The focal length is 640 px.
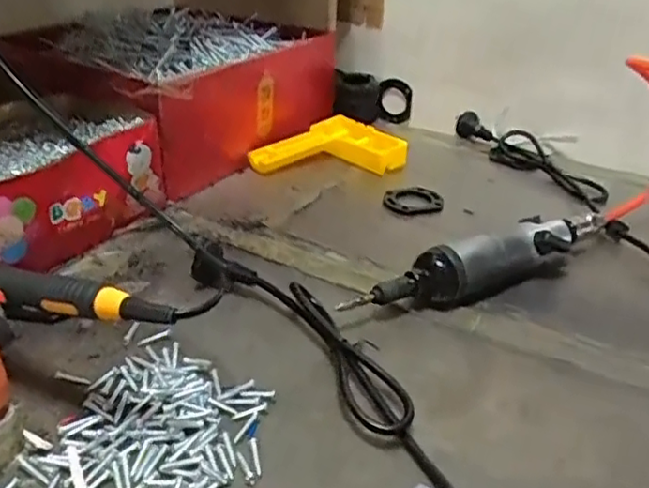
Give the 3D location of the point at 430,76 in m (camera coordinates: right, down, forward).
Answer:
(0.148, -0.235, 0.900)

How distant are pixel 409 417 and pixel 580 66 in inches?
20.71

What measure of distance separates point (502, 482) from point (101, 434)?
217mm

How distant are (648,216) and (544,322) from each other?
0.214m

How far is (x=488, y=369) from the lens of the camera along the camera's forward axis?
410 millimetres

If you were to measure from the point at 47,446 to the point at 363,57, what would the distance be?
0.691 meters

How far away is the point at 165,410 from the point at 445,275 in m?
0.214

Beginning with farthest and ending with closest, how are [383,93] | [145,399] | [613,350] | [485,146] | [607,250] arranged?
[383,93] > [485,146] > [607,250] > [613,350] > [145,399]

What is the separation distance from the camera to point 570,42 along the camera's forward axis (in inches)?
25.34

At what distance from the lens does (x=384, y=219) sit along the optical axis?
59.6 cm

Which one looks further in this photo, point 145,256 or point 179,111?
point 179,111

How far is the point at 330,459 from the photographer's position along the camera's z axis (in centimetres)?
35.1

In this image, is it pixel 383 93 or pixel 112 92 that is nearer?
pixel 112 92

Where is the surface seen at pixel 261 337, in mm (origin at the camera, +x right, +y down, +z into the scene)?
(-43, 63, 436)

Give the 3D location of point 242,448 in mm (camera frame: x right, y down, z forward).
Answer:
(-45, 111, 349)

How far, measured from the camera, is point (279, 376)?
0.401 meters

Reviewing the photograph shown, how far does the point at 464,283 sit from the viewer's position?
467 mm

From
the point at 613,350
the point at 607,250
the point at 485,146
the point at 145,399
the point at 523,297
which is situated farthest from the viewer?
the point at 485,146

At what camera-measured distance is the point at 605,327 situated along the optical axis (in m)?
0.452

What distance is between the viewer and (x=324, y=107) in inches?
32.65

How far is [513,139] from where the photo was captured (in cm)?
73.5

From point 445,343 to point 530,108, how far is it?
55.1cm

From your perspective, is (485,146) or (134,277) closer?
(134,277)
